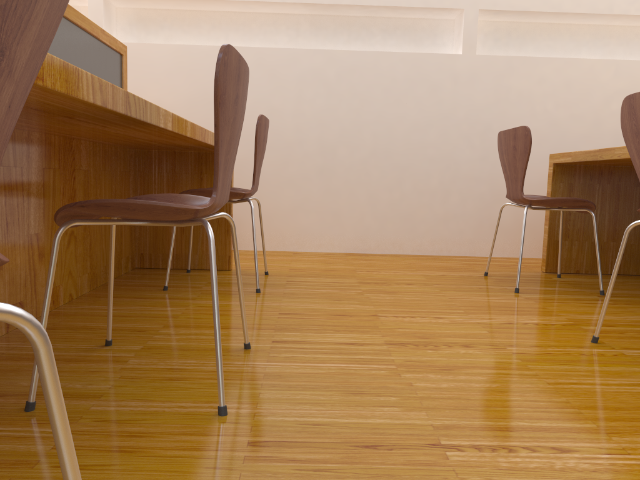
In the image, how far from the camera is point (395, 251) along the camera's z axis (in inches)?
134

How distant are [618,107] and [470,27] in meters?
1.02

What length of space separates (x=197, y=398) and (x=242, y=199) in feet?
4.06

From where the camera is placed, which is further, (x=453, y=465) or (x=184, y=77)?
(x=184, y=77)

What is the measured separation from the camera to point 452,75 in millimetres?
3301

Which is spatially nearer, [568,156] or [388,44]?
[568,156]

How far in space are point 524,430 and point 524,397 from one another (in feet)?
0.55

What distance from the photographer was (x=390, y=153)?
3.34m

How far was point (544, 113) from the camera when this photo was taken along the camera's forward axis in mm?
3334

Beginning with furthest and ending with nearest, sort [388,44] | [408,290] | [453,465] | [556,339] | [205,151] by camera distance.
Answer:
1. [388,44]
2. [205,151]
3. [408,290]
4. [556,339]
5. [453,465]

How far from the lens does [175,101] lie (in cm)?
329

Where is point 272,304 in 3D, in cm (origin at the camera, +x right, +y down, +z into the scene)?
(-17, 23, 195)

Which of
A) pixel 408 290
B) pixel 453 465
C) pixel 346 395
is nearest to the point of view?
pixel 453 465

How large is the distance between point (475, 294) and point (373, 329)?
0.74m

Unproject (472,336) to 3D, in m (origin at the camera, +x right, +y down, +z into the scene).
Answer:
(0.45, 0.28, 1.62)

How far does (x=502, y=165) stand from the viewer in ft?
8.45

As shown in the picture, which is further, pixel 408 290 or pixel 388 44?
pixel 388 44

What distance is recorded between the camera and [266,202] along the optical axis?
3.37m

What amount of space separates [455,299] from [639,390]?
0.94 meters

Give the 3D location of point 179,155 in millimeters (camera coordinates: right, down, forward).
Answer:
(-651, -390, 2572)

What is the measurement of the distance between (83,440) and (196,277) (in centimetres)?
152

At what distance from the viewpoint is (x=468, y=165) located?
336cm

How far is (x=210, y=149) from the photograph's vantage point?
2.34 metres
